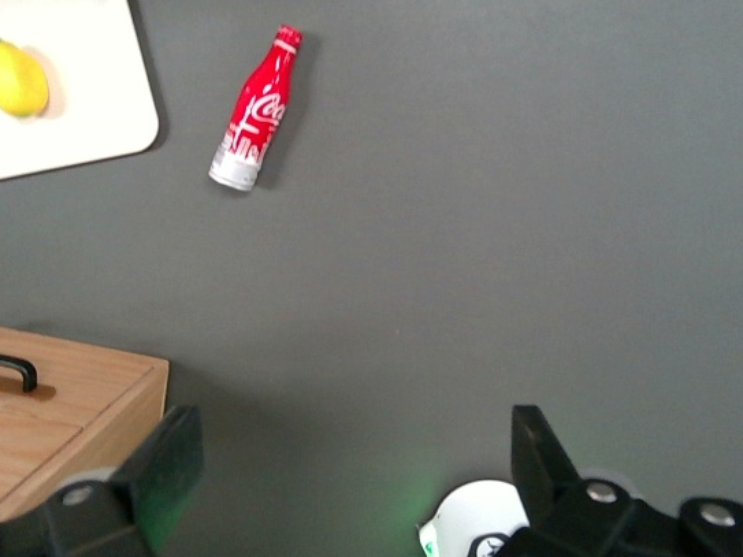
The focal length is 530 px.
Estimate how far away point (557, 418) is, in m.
0.66
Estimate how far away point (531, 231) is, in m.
0.62
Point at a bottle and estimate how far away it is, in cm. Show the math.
Location: (263, 97)
Edges: (228, 184), (293, 27)
Apparent size = sqrt((293 - 228)^2 + (184 - 27)^2) = 170 px
Real size ≈ 18.3 cm
Depth = focal length * real size / apparent size = 530 * 18.3 / 170 = 57.1 cm
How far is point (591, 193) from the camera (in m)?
0.62
